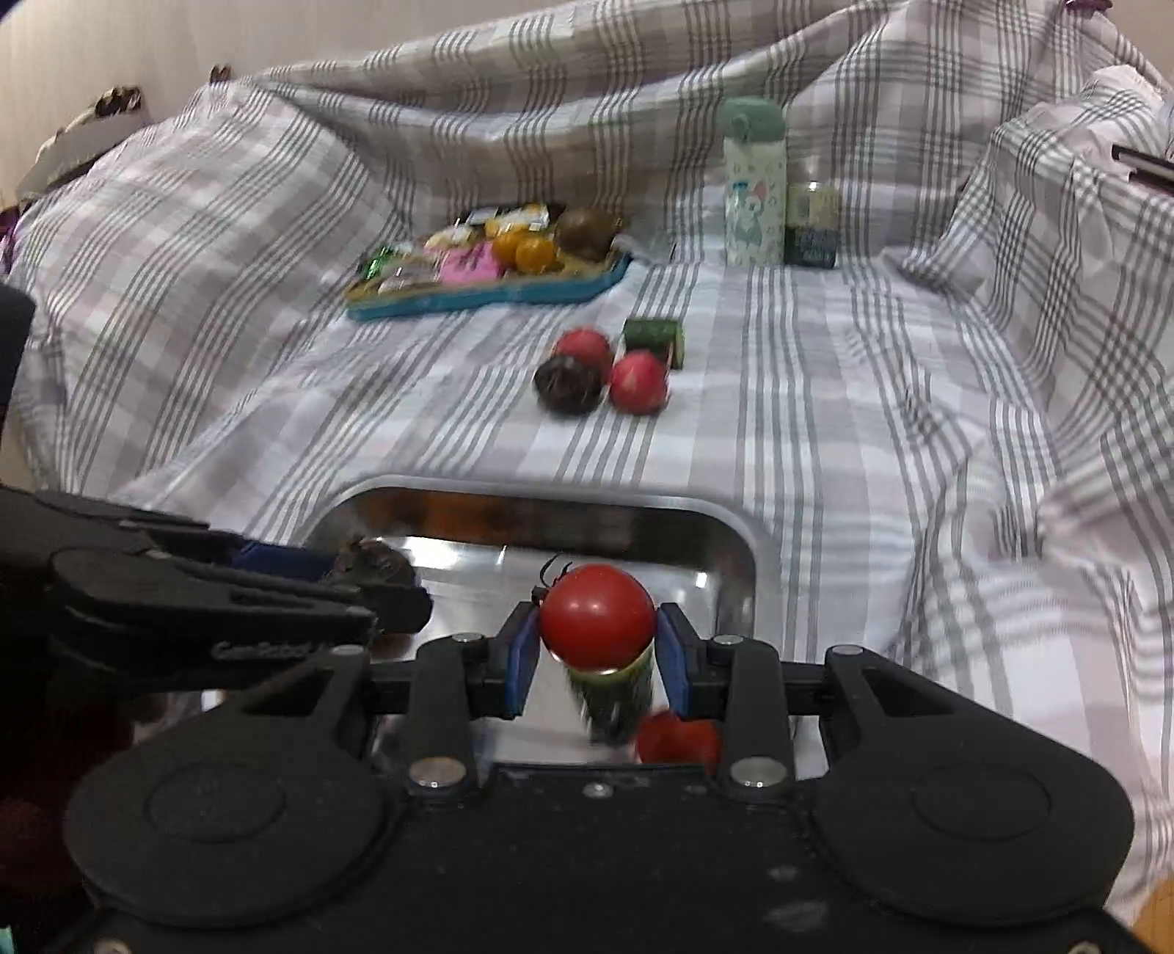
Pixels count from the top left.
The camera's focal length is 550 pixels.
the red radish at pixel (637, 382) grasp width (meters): 0.034
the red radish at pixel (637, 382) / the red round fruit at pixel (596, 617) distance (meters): 0.214
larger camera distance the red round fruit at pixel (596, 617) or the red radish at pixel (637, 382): red radish
